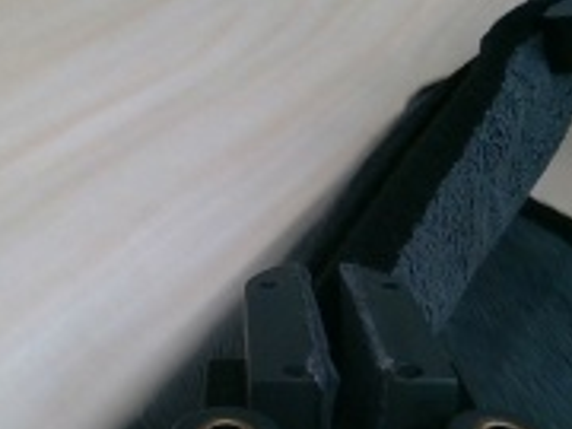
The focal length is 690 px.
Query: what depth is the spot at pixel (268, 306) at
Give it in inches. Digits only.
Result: 3.7
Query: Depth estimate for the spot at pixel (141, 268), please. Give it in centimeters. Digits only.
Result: 22.9
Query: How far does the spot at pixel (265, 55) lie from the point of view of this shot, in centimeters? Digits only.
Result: 32.0
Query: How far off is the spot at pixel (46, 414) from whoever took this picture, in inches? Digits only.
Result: 7.4
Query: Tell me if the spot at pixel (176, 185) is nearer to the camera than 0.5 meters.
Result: Yes
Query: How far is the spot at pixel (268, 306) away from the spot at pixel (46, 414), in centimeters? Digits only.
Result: 12.2
